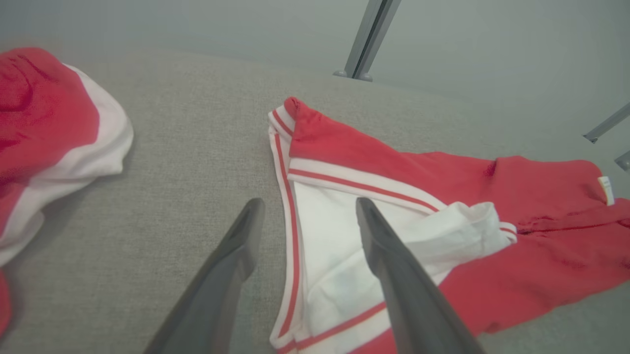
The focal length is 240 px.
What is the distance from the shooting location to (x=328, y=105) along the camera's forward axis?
10.51 inches

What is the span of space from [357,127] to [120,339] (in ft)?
0.78

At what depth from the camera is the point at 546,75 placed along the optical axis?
67.7 centimetres

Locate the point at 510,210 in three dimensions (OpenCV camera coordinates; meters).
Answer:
(0.153, 0.017, 0.185)

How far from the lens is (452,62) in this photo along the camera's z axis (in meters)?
0.64

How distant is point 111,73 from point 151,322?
227 millimetres

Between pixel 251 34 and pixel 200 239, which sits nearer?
pixel 200 239

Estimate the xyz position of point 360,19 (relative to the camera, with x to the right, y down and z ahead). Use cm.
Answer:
(10.0, -38.5, 53.5)

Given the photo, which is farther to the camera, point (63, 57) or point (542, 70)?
point (542, 70)

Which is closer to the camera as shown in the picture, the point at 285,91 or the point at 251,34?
the point at 285,91

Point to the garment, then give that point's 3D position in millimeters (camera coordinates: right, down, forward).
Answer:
[325, 256], at (6, 40, 143)

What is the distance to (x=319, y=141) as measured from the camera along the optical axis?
0.16 m

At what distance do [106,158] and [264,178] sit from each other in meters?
0.10

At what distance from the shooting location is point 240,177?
175mm

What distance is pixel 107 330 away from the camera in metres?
0.11

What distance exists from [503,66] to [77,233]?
91.6 cm

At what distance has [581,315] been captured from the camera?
0.18 m

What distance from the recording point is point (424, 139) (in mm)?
269
